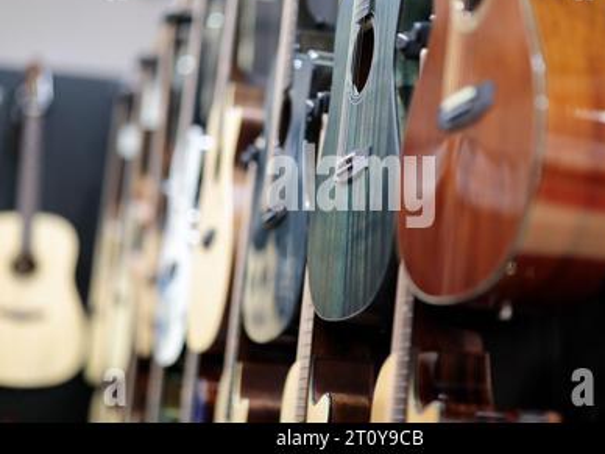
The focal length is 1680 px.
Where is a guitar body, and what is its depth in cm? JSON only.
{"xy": [365, 131], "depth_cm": 240.8}
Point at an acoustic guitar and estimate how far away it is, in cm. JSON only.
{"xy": [183, 172], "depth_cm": 405.2}
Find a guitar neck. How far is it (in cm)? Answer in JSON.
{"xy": [401, 347], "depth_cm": 223.7}
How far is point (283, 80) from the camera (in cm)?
296.8
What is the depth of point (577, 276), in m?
1.999
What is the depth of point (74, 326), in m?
5.266
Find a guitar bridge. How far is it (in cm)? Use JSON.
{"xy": [467, 106], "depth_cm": 209.4}
